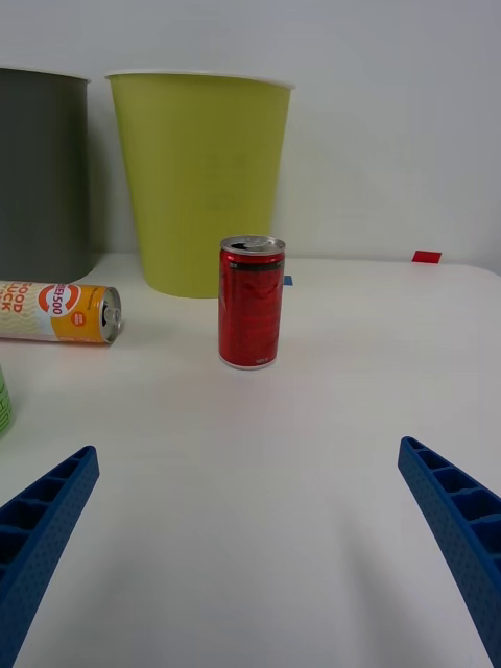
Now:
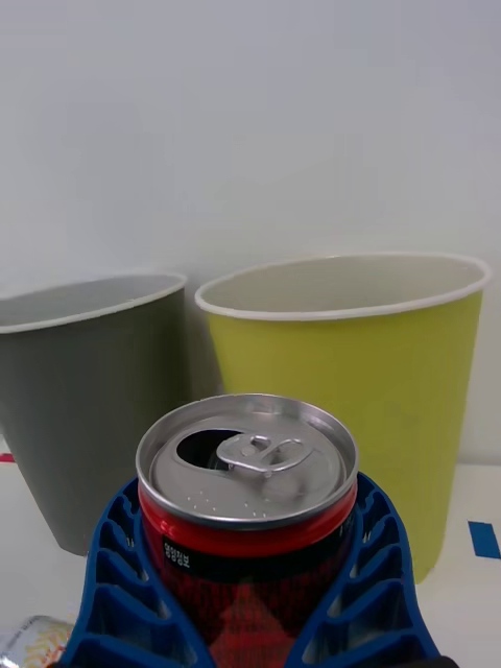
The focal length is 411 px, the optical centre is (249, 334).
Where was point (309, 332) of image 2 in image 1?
[185, 83]
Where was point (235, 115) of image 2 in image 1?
out of view
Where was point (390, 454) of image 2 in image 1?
[228, 184]
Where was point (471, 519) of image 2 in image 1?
hidden
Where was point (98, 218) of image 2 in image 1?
out of view
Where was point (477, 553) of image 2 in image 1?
hidden
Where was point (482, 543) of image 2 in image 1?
hidden
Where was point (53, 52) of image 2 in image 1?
out of view
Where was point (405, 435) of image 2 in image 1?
[237, 172]
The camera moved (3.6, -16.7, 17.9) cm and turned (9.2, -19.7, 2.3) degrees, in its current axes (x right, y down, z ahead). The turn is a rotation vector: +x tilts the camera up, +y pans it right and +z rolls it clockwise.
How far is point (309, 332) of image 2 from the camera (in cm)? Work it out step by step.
Same point in image 1: (185, 83)
Lens distortion: small
Without the rotation = (185, 83) rotated by (-9.2, 19.7, -2.3) degrees = (319, 166)
Disparity in y = 166 − 332 = -166 px
Pixels from centre = 166 − 334 = -168 px
Depth = (focal length × move down − pixels from centre × move ahead) / disparity = (411 × (-16.7) − (-168) × 17.9) / (-166) = (-6863.7 − (-3007.2)) / (-166) = -3856.5 / (-166) = 23.2 cm
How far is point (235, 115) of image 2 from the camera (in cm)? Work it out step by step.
Same point in image 1: out of view, so can't triangulate
Depth ≈ 36.9 cm
